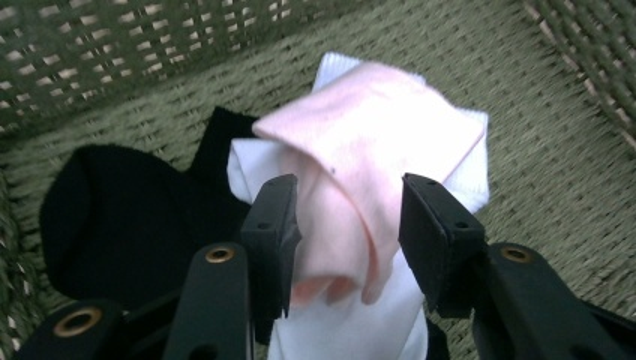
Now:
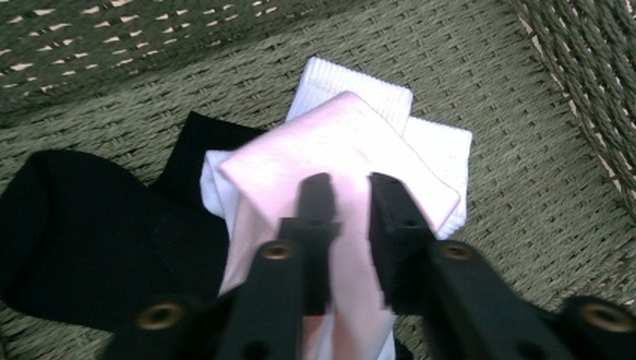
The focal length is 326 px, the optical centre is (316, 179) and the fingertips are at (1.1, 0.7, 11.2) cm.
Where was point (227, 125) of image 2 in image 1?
[250, 119]
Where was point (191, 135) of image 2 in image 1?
[216, 128]
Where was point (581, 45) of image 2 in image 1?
[590, 24]
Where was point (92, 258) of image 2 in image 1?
[130, 244]
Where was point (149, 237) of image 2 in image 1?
[182, 220]
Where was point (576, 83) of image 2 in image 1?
[590, 61]
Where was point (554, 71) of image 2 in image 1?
[565, 52]
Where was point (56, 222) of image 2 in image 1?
[97, 212]
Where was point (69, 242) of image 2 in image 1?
[109, 230]
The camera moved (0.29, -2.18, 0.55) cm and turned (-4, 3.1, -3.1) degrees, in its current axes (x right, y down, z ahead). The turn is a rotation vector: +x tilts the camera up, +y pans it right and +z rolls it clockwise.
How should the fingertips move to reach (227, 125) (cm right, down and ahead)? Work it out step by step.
In image 1: (250, 119)
Lens distortion: small
Corrected for the turn = (250, 119) rotated by (4, -3.1, 3.1) degrees = (234, 90)
Disparity in y = 90 - 125 = -35 px
Pixels from centre = 90 - 179 = -89 px
Depth = (focal length * move down - pixels from centre * move ahead) / disparity = (326 * (-2.18) - (-89) * 0.55) / (-35) = (-710.68 - (-48.95)) / (-35) = -661.73 / (-35) = 18.9 cm
Right of the camera = (x - centre x) * depth / focal length = (227 - 316) * 18.9 / 326 = -5.2 cm
Down from the camera = (y - centre y) * depth / focal length = (125 - 179) * 18.9 / 326 = -3.1 cm
From the fingertips = (right, down, depth) - fingertips = (-5.2, -3.1, 18.9) - (1.1, 0.7, 11.2) = (-6.3, -3.8, 7.7) cm
Between the fingers? no
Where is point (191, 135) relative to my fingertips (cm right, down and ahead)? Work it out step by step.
In image 1: (216, 128)
Lens distortion: small
Corrected for the turn = (216, 128) rotated by (4, -3.1, 3.1) degrees = (198, 97)
Disparity in y = 97 - 135 = -38 px
Pixels from centre = 97 - 179 = -82 px
Depth = (focal length * move down - pixels from centre * move ahead) / disparity = (326 * (-2.18) - (-82) * 0.55) / (-38) = (-710.68 - (-45.1)) / (-38) = -665.58 / (-38) = 17.5 cm
Right of the camera = (x - centre x) * depth / focal length = (191 - 316) * 17.5 / 326 = -6.7 cm
Down from the camera = (y - centre y) * depth / focal length = (135 - 179) * 17.5 / 326 = -2.4 cm
From the fingertips = (right, down, depth) - fingertips = (-6.7, -2.4, 17.5) - (1.1, 0.7, 11.2) = (-7.8, -3.1, 6.3) cm
Between the fingers? no
